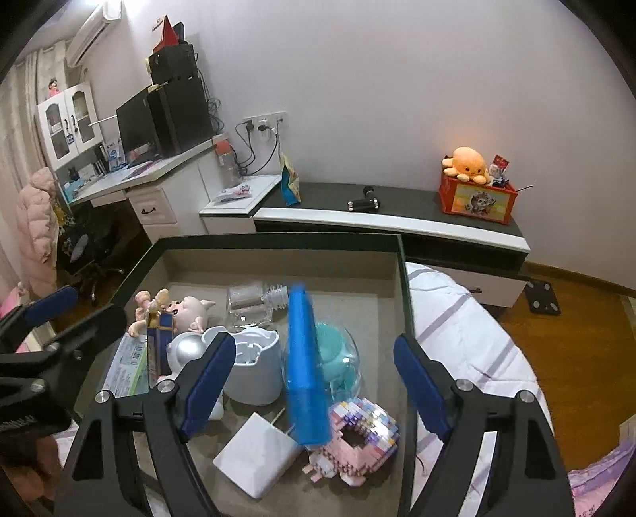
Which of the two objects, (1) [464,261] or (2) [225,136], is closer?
(1) [464,261]

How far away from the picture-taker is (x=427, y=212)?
89.6 cm

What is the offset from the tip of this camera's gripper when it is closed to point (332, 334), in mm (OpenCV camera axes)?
(12, 7, 45)

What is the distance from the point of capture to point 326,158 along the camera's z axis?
3.606ft

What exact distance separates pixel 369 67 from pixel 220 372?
1143mm

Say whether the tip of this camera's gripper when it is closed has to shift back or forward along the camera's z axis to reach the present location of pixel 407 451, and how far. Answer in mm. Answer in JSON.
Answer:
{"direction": "back", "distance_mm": 34}

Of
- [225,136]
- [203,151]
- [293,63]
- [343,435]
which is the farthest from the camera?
[225,136]

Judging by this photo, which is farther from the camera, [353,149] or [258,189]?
[258,189]

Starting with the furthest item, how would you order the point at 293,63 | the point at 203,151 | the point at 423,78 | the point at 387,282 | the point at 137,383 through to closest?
the point at 203,151
the point at 293,63
the point at 423,78
the point at 387,282
the point at 137,383

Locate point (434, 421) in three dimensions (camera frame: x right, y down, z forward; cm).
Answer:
(4.1, 5.0, 6.4)

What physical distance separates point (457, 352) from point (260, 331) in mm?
161

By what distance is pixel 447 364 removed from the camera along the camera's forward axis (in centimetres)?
16.8

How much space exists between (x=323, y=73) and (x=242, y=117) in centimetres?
48.1

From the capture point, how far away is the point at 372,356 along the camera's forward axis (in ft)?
0.613

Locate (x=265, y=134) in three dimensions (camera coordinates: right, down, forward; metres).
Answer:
(-0.241, -0.698, 1.080)

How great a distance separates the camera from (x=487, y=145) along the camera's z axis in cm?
78.2

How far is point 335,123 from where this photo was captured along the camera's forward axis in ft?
3.171

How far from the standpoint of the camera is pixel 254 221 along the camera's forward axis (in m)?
1.019

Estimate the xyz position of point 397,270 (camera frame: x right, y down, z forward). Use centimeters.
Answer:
(7.3, -0.2, 20.7)

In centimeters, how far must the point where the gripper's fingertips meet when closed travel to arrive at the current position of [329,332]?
4.8

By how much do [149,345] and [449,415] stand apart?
20.3cm

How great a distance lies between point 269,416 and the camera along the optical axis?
15.7cm

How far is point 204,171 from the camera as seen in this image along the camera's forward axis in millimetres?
1047

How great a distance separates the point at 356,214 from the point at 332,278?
73.4cm

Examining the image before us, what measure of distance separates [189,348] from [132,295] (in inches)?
5.12

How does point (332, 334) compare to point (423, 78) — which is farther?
point (423, 78)

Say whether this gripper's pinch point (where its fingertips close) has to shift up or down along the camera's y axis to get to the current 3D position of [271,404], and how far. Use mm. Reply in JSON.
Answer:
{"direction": "down", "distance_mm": 61}
